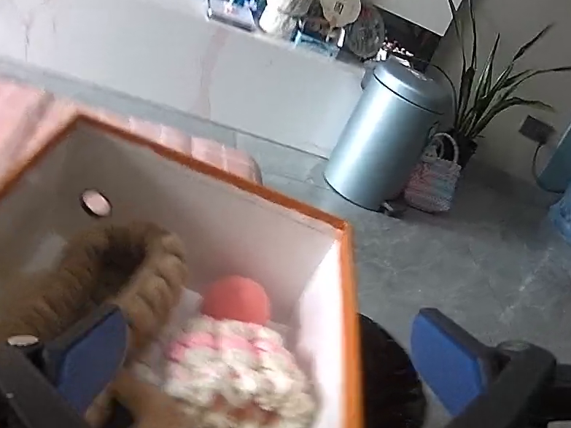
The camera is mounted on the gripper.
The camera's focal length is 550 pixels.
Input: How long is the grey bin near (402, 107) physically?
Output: Roughly 423 millimeters
